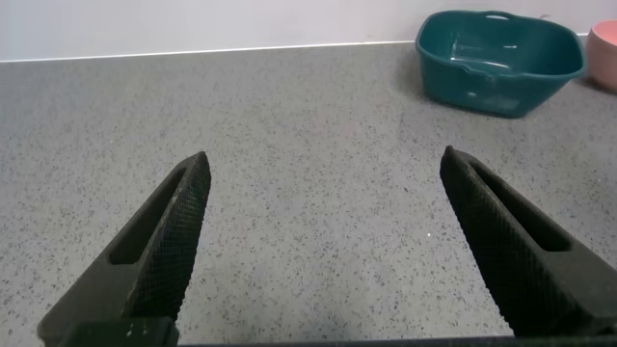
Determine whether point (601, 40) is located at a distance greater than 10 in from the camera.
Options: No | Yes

Yes

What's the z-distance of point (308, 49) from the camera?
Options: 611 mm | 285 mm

611 mm

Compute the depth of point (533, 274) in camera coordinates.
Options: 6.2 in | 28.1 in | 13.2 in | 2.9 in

2.9 in

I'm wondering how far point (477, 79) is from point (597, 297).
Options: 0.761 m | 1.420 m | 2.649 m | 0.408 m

0.408 m

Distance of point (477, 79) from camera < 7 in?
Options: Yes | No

No

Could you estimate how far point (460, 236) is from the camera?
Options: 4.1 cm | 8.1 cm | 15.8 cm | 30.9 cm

30.9 cm

